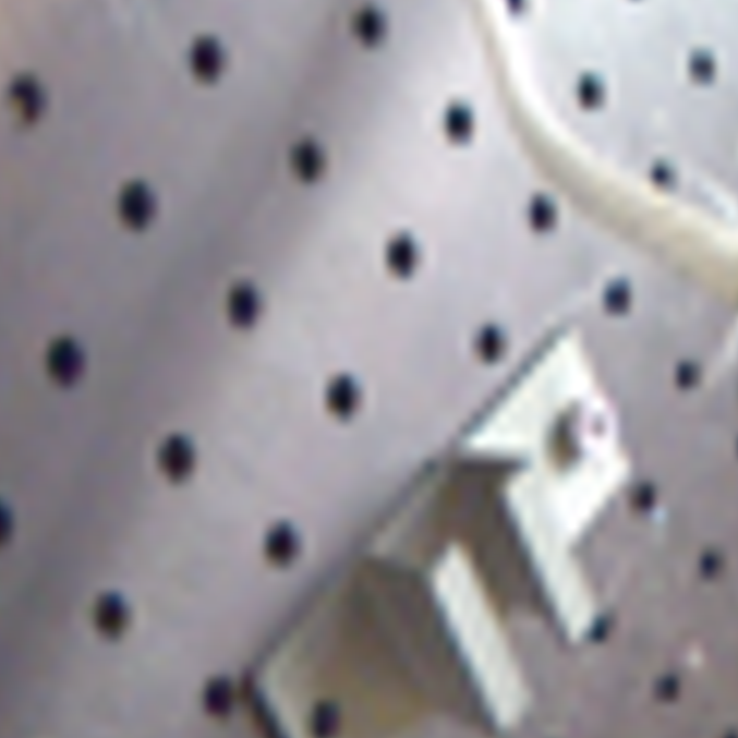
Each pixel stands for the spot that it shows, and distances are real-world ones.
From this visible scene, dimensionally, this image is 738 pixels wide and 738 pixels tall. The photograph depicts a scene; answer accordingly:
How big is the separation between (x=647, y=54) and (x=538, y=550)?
0.098 m

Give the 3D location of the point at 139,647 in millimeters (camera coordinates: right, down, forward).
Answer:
(-42, 38, 228)

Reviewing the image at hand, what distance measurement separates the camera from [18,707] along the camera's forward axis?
21.7 centimetres

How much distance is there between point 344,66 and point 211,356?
50 millimetres

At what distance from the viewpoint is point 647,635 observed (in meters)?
0.285

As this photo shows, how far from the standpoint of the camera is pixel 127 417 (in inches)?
8.91

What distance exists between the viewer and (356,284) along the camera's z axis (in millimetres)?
248

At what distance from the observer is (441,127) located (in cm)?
25.7

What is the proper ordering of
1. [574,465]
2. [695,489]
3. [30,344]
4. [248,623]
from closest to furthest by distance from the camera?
[30,344]
[248,623]
[574,465]
[695,489]

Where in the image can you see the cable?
(514, 90)

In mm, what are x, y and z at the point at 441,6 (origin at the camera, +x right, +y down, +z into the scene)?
(14, -56, 256)

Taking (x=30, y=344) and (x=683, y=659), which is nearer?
(x=30, y=344)

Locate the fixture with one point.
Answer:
(465, 574)

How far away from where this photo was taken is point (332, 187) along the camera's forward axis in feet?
0.804

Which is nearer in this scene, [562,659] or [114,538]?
[114,538]

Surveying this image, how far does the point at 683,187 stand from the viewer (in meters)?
0.289

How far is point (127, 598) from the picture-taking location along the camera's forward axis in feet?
0.744

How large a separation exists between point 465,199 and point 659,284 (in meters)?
0.054

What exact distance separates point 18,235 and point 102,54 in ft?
0.095
